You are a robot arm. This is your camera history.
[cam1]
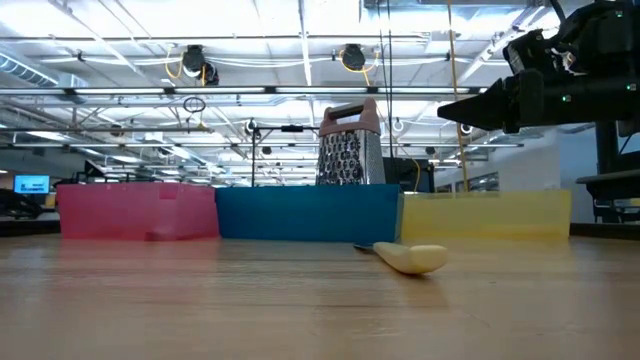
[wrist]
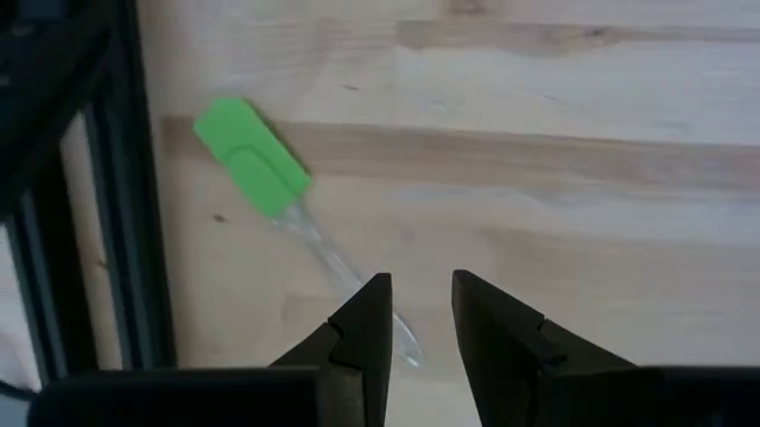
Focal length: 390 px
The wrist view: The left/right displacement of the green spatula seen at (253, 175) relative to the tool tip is 83 millimetres left.
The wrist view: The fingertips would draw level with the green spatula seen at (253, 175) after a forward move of 112 millimetres.
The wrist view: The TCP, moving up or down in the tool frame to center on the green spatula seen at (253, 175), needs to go 5 millimetres up.
